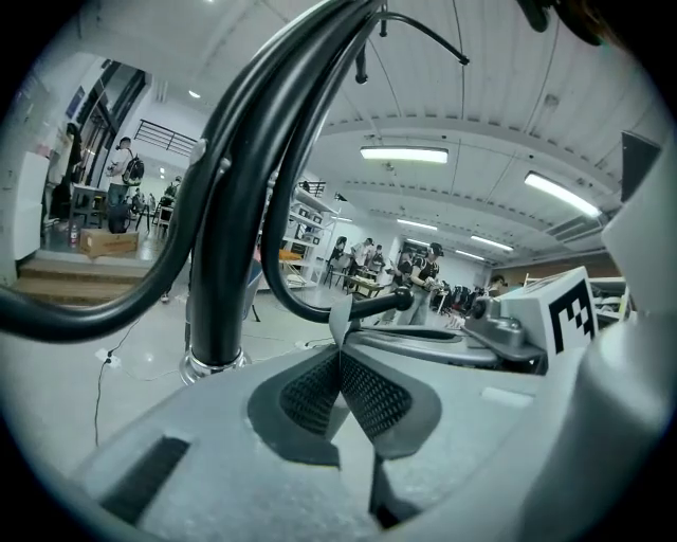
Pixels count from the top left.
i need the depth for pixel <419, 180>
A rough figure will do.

It's about 285 cm away.

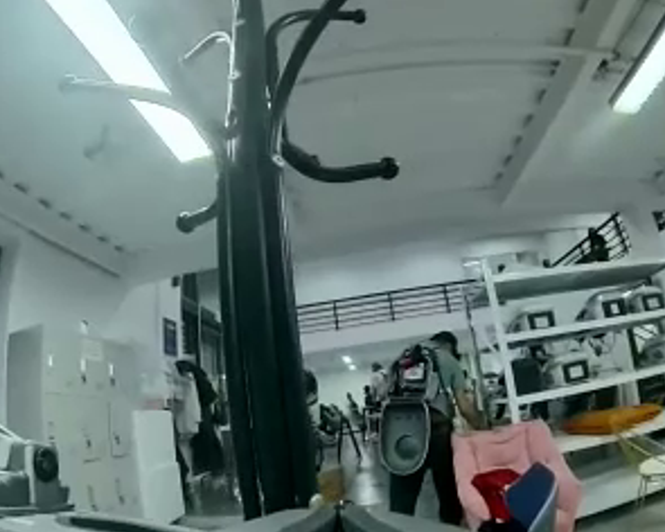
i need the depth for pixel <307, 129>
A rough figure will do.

It's about 235 cm away.

